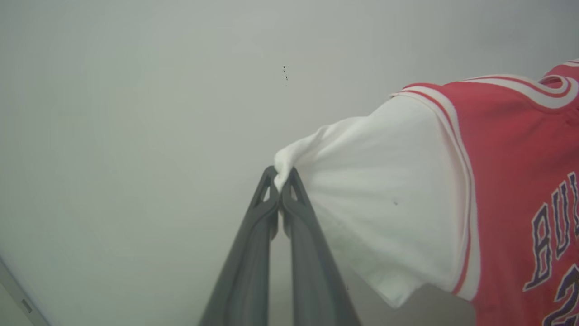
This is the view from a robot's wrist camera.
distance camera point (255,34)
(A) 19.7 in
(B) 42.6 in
(A)
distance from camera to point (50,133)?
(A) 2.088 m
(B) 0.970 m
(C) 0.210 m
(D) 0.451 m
(D)
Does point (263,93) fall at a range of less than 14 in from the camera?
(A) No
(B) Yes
(A)
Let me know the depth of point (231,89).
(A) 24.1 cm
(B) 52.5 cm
(B)
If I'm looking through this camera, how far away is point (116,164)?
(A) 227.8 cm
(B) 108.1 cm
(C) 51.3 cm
(C)
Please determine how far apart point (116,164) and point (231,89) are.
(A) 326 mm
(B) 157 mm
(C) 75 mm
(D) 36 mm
(A)
